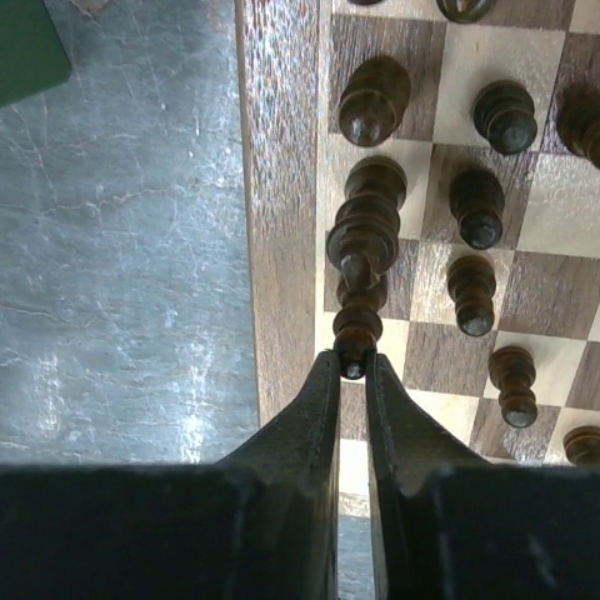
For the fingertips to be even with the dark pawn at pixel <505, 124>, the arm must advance three centimetres.
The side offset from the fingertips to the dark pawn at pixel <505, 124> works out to three centimetres to the right.
